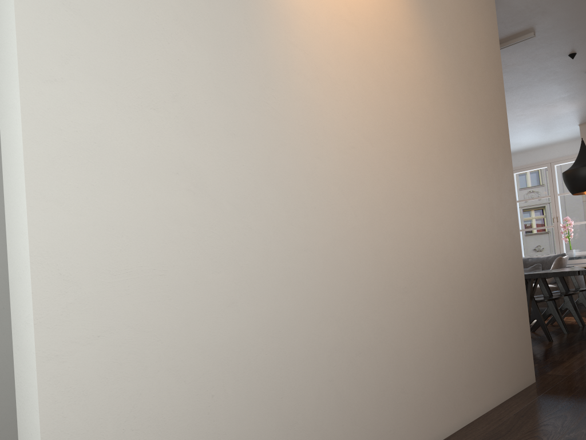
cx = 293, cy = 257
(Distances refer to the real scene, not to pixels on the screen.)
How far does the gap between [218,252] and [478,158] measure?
2.08 metres

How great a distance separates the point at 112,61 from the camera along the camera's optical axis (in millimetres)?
1292

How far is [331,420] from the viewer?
1788mm

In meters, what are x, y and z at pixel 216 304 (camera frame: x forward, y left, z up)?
(1.46, 0.22, -0.13)

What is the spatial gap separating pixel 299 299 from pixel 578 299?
590 cm

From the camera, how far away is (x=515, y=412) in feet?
8.85

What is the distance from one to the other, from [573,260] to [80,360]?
8.79 m

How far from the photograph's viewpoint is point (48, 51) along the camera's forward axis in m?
1.17

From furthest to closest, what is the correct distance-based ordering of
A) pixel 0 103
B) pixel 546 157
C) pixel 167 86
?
pixel 546 157 → pixel 167 86 → pixel 0 103

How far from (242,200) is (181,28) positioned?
0.52 metres

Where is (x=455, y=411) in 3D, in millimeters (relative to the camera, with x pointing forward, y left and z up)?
(2478, -797, -751)

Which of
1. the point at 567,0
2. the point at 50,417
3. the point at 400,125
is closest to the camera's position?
the point at 50,417

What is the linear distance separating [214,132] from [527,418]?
2.14 metres

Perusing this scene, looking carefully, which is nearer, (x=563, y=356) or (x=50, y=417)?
(x=50, y=417)

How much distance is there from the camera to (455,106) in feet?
9.24

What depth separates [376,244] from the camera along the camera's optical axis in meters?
2.11

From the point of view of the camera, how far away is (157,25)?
140cm

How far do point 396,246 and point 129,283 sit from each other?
50.7 inches

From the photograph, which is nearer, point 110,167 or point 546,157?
point 110,167

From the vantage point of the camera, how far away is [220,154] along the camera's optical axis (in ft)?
5.01

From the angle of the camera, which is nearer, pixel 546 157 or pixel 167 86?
pixel 167 86

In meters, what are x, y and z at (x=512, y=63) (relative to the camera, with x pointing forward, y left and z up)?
(5.10, -2.21, 1.95)

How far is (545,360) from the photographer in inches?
158
